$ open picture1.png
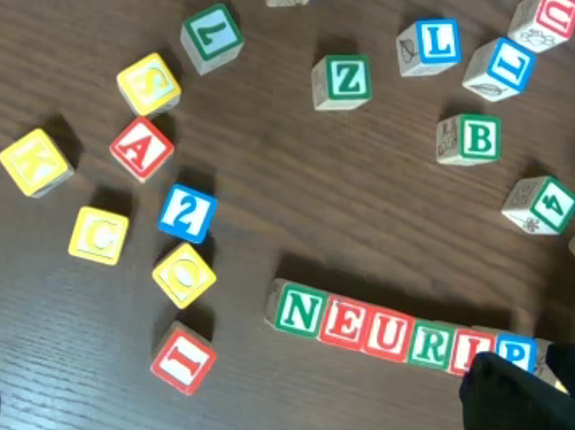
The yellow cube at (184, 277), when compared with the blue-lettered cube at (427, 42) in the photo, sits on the left.
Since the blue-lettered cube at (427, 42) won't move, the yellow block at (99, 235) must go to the right in the image to meet it.
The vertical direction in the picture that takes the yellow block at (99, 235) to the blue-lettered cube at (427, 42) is up.
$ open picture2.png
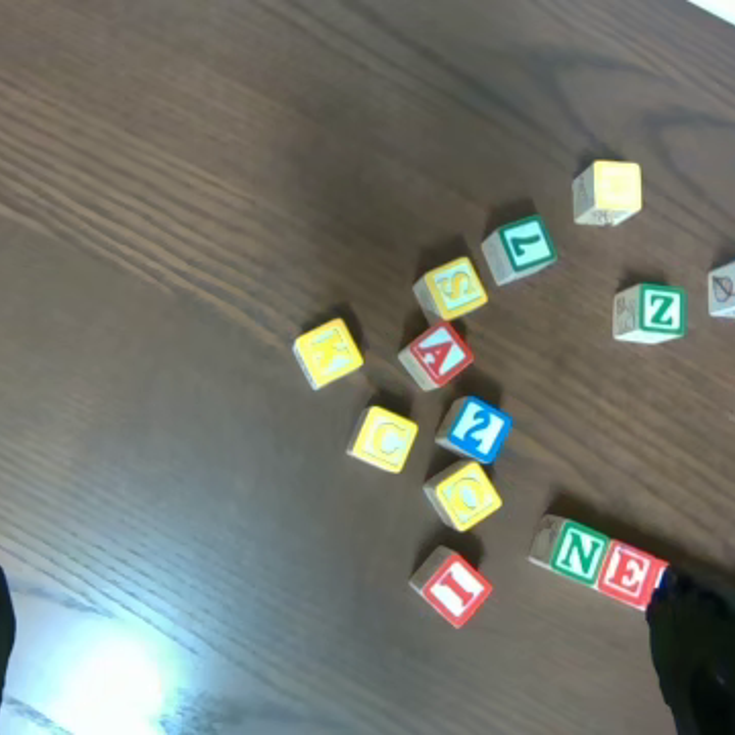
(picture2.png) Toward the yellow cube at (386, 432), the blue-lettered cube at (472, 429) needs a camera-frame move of 49 millimetres to the left, 1 millimetre down and 4 millimetres back.
